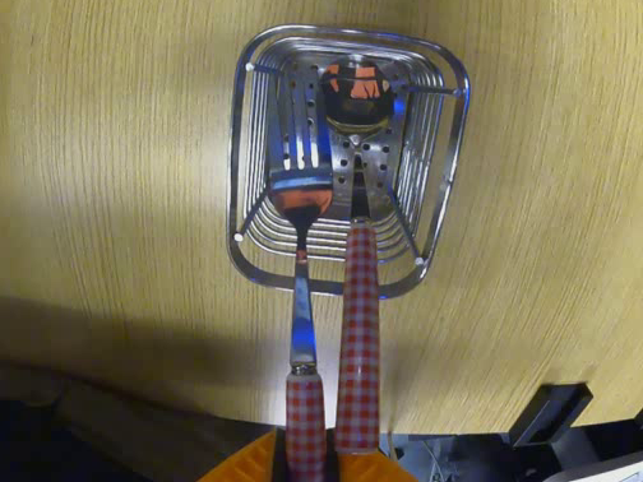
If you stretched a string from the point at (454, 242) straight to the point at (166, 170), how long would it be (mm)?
184 mm

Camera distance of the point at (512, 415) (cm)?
31.7 cm

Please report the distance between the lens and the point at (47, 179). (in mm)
249 mm

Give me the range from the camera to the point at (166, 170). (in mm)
242 mm

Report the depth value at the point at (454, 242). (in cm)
24.8 cm

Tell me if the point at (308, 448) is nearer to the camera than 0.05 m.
no

